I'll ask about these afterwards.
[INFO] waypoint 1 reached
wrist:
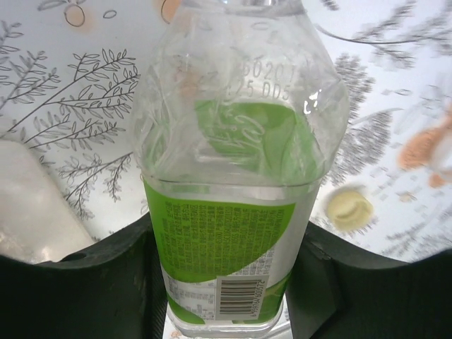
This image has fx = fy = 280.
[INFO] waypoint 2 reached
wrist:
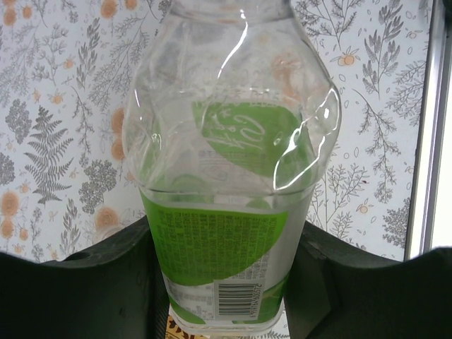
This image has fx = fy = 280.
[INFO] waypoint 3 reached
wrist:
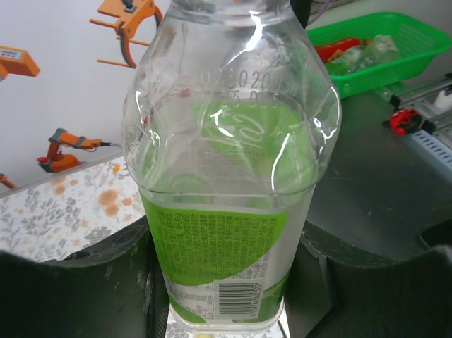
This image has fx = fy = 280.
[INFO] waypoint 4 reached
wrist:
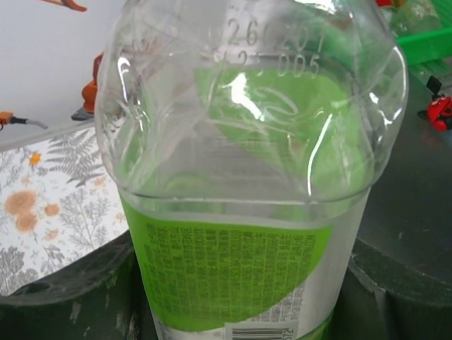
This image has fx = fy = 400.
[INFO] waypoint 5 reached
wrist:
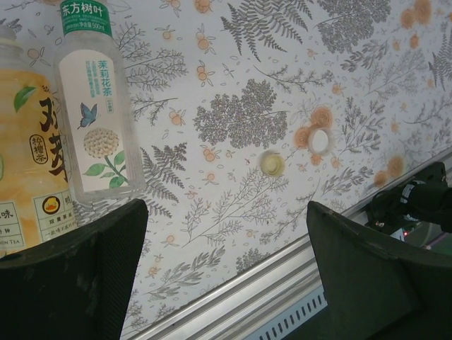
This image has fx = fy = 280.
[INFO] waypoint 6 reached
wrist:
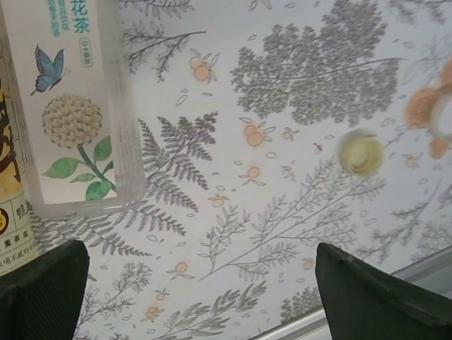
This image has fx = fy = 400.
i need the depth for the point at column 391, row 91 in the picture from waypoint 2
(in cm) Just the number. 30.2
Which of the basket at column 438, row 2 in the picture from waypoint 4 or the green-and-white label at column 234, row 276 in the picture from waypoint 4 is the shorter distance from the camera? green-and-white label
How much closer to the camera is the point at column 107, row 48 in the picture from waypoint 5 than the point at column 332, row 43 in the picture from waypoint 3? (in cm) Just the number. 59.4
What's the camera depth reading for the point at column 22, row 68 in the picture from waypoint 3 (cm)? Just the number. 58.3
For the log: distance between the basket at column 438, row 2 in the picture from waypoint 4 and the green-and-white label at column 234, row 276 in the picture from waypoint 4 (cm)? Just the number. 101.0
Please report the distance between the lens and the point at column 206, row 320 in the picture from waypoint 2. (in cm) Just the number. 10.7
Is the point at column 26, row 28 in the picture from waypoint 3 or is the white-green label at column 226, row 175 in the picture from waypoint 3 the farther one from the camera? point at column 26, row 28 in the picture from waypoint 3
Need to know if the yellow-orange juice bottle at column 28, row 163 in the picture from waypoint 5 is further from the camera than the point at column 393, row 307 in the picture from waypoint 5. Yes.
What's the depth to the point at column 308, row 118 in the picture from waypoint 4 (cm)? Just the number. 6.8
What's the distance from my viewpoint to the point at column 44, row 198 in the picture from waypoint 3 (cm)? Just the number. 68.4
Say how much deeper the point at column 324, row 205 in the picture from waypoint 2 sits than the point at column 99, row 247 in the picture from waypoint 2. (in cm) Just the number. 23.7
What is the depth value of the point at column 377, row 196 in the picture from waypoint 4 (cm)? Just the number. 60.5
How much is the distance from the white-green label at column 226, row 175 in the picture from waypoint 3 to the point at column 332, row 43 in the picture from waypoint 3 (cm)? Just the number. 92.1
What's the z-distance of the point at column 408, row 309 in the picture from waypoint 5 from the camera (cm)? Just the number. 6.8
